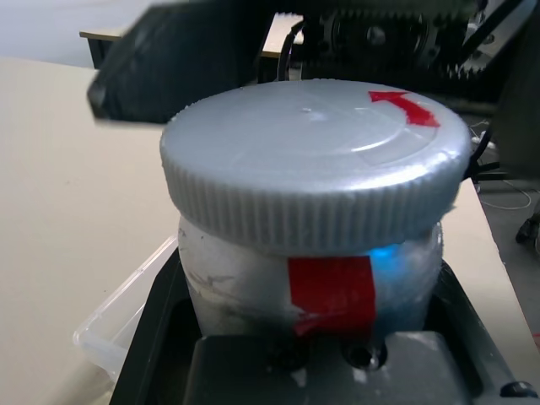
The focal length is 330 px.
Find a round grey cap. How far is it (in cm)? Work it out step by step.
Pixel: (310, 168)
Edge pixels: (164, 167), (465, 167)
Span in pixels = 465 − 164 = 301 px
Physical span ≈ 5.7 cm
Distance = focal length × physical span ÷ span in pixels = 330 × 5.7 ÷ 301 = 6.2 cm
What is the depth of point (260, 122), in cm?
7.2
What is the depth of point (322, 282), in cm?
6.2
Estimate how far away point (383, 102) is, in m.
0.077
